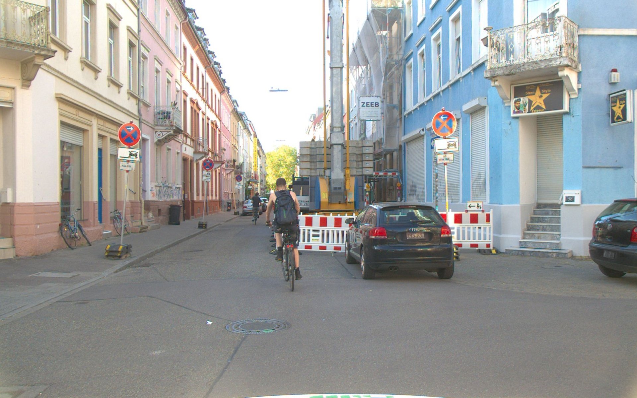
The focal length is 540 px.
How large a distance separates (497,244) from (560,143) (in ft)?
10.0

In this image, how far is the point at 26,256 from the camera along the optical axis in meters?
13.0

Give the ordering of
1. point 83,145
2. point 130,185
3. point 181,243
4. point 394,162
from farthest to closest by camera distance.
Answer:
1. point 394,162
2. point 130,185
3. point 181,243
4. point 83,145

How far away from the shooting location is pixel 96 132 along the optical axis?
17.6 metres

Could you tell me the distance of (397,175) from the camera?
2540 cm

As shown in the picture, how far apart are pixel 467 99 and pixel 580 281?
8.39 metres

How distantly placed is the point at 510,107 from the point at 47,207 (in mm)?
12215

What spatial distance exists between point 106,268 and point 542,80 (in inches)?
450

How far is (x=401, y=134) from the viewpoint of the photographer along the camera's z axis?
26.3 m

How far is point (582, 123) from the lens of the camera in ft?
42.0

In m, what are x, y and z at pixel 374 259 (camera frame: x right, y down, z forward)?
(0.92, 1.11, 9.84)

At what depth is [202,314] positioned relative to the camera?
723cm

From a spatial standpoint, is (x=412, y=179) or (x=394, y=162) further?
(x=394, y=162)

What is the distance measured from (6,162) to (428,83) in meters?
14.9

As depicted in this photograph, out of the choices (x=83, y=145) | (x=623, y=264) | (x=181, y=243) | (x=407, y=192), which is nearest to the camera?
(x=623, y=264)

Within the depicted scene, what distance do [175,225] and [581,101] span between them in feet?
68.1

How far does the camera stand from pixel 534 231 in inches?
536

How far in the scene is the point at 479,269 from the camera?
1141 centimetres

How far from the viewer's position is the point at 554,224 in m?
13.6

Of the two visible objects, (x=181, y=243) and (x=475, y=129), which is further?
(x=181, y=243)

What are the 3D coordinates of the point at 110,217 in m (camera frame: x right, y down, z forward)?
(-7.60, 0.74, 19.10)

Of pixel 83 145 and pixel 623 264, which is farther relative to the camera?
pixel 83 145

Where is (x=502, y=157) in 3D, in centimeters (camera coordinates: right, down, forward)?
(472, -96, 1416)
